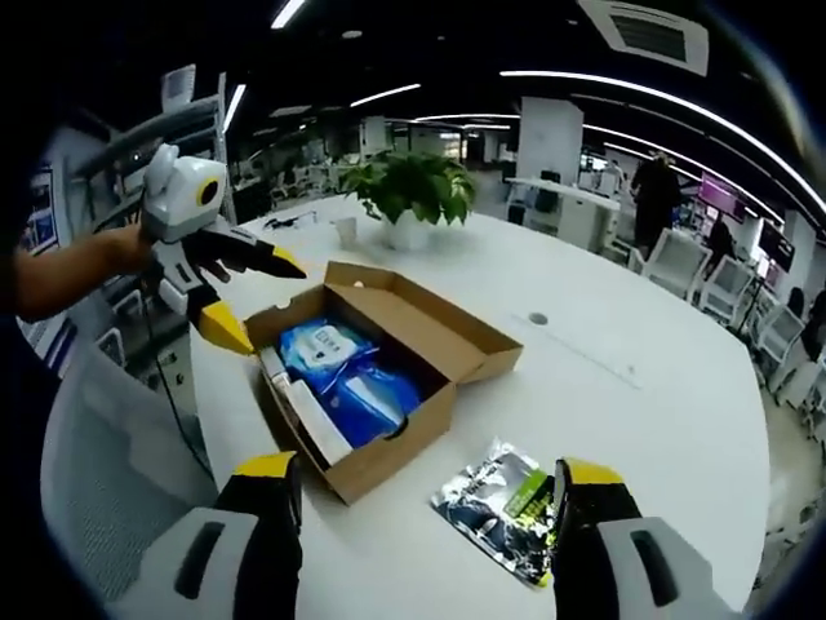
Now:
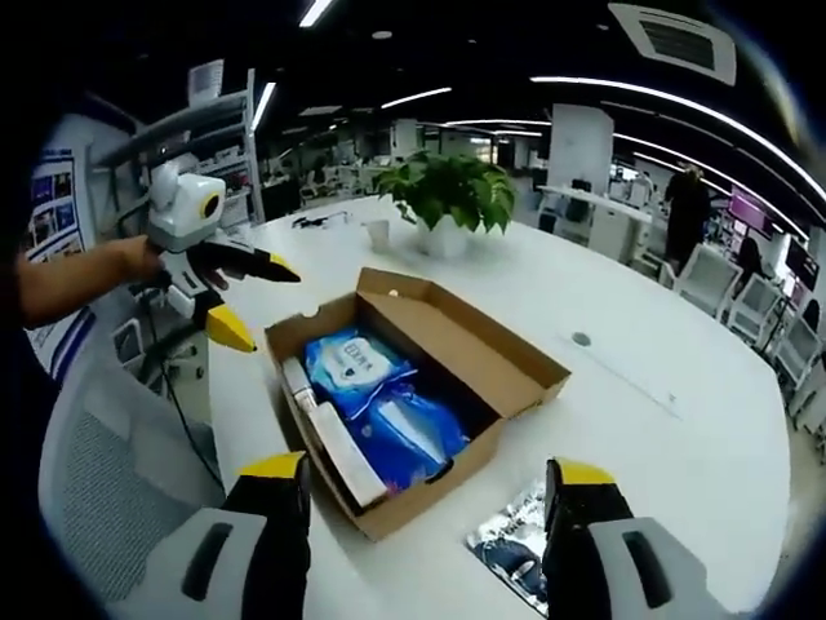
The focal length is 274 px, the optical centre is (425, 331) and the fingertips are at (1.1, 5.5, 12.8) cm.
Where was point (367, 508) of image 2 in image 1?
[334, 465]
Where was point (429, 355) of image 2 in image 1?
[389, 335]
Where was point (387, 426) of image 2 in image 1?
[353, 397]
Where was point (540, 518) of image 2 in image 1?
[499, 479]
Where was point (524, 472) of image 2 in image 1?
[481, 436]
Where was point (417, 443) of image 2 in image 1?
[378, 409]
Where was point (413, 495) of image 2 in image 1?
[374, 450]
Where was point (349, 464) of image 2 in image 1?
[321, 432]
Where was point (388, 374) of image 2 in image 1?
[353, 353]
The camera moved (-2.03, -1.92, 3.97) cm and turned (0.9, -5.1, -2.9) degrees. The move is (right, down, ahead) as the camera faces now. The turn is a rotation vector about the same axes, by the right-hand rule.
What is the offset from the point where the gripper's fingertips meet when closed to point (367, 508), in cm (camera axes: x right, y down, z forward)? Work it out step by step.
Same point in image 1: (334, 465)
Lens distortion: too large to triangulate
Depth ≈ 18.6 cm
Right of the camera ≈ -4.7 cm
Down from the camera ≈ 14.4 cm
From the fingertips = (right, down, depth) − fingertips = (-4.7, 14.4, 18.6) − (1.1, 5.5, 12.8) = (-5.8, 8.9, 5.8) cm
Between the fingers? no
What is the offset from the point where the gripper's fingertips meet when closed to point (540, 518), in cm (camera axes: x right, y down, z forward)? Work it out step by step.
Same point in image 1: (499, 479)
Lens distortion: too large to triangulate
Depth ≈ 21.4 cm
Right of the camera ≈ 11.7 cm
Down from the camera ≈ 19.2 cm
From the fingertips = (right, down, depth) − fingertips = (11.7, 19.2, 21.4) − (1.1, 5.5, 12.8) = (10.6, 13.7, 8.6) cm
Between the fingers? no
